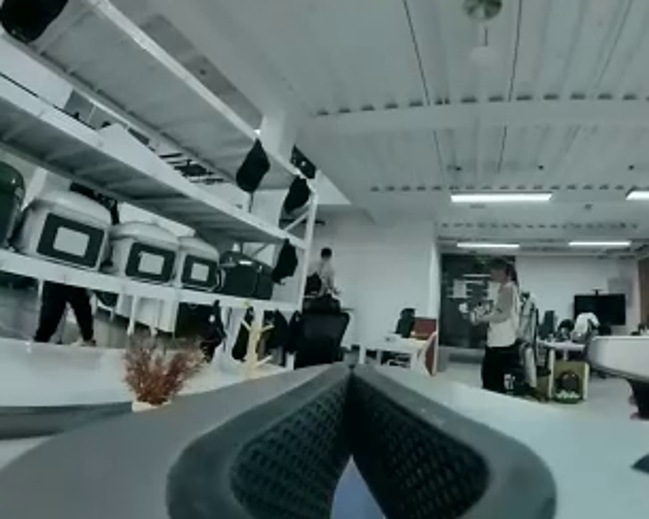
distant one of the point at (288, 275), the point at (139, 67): point at (288, 275)
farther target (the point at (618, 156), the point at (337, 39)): point at (618, 156)
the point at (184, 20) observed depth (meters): 1.6
